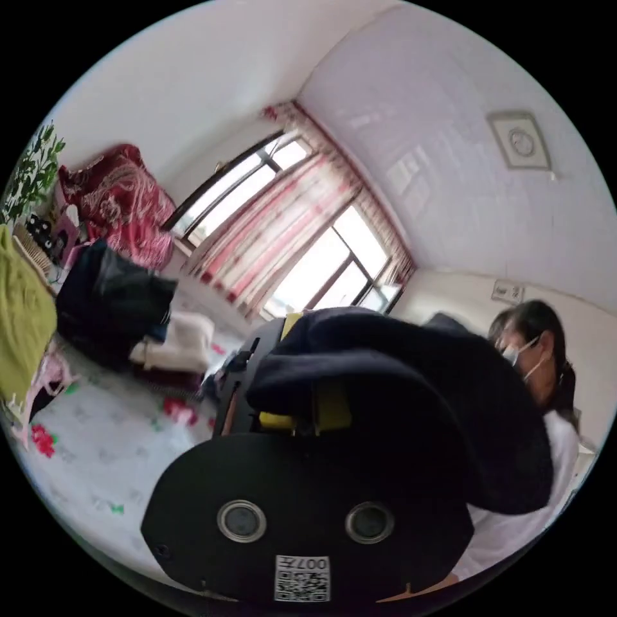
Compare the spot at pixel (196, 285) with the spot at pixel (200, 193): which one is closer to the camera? the spot at pixel (200, 193)
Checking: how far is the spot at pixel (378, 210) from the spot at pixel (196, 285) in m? 2.614m
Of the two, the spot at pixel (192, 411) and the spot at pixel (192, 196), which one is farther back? the spot at pixel (192, 196)
